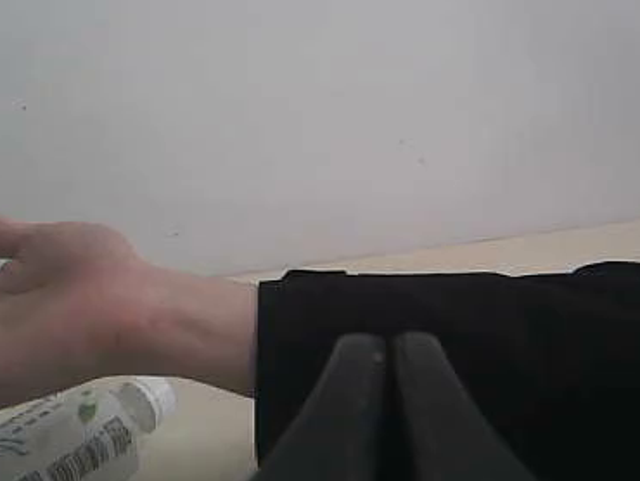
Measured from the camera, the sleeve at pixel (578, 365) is 348 millimetres away.
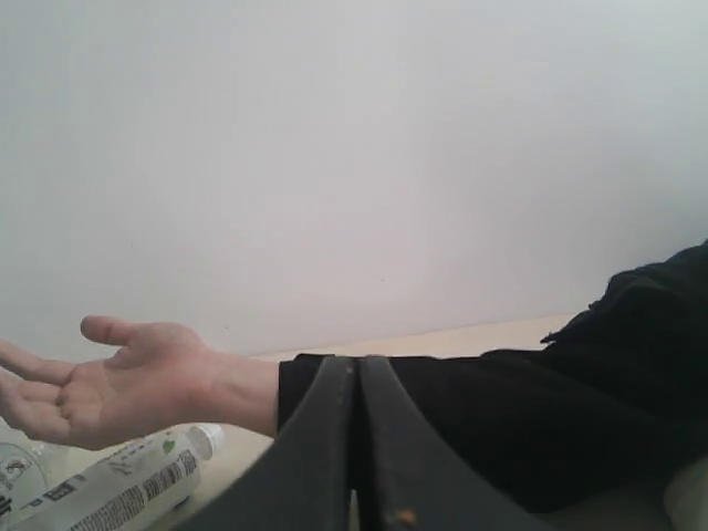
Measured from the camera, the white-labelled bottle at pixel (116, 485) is 412 millimetres away.
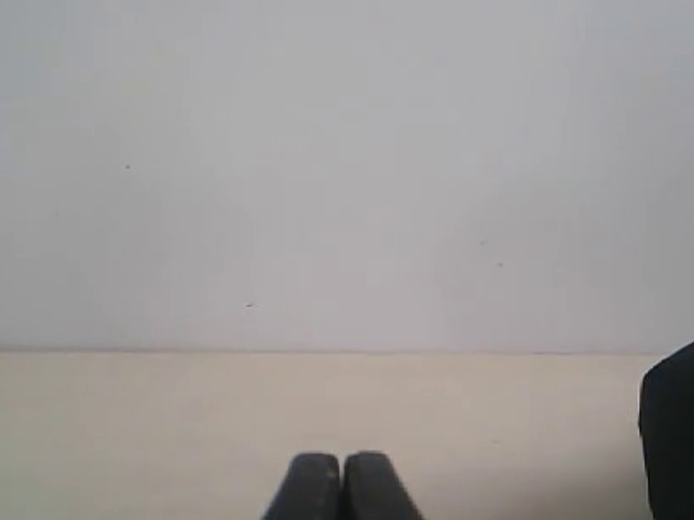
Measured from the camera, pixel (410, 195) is 680 millimetres away.
